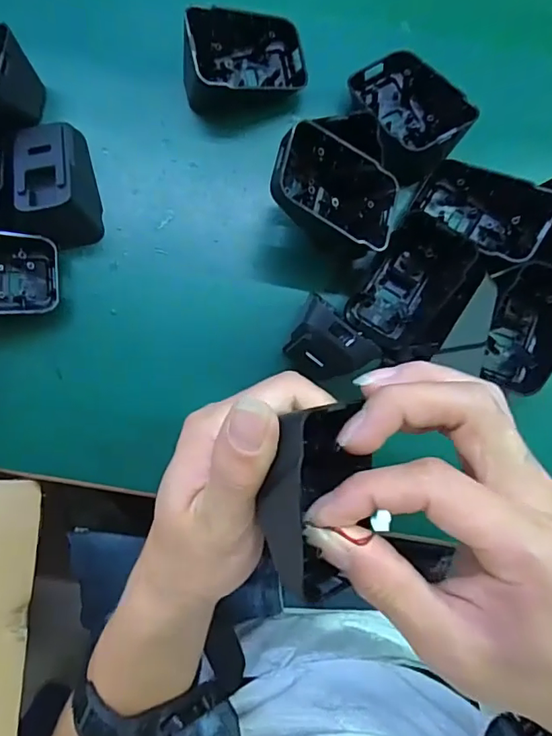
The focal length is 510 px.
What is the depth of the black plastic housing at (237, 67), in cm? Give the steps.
Edge pixels: (183, 61), (305, 61)
Actual size: about 6.8 cm
Apparent size = 305 - 183 = 122 px
Depth = focal length * actual size / apparent size = 510 * 6.8 / 122 = 28.4 cm
